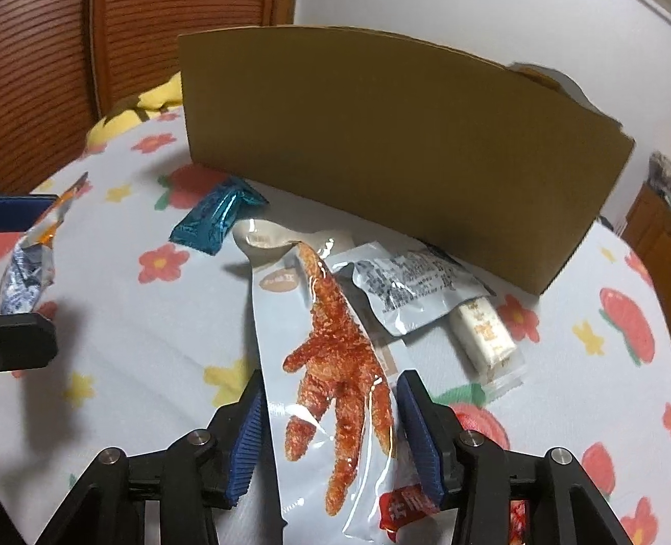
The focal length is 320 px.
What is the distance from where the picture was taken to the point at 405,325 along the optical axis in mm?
137

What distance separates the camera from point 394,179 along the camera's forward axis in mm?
183

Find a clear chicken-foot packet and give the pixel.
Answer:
(337, 368)

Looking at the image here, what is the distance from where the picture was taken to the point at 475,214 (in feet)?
0.56

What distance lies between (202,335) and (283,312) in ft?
0.14

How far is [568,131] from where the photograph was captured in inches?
4.34

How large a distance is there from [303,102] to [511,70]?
0.12 meters

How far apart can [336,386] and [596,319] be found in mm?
206

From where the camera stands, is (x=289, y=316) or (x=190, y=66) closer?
(x=289, y=316)

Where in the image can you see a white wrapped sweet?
(482, 334)

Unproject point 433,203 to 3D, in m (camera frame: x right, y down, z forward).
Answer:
(0.059, -0.042, 0.181)

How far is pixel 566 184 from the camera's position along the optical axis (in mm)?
128

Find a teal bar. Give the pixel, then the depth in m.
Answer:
(215, 216), 0.179 m

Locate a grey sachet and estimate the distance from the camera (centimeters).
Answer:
(414, 286), 14.9 centimeters

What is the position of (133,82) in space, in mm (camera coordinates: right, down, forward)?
(-555, -544, 620)

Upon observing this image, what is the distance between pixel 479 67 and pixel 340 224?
131 mm

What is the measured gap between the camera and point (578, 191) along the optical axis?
126 millimetres

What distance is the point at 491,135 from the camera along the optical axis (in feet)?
0.44

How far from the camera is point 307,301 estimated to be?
13.7cm

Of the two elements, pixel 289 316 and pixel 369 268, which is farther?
pixel 369 268
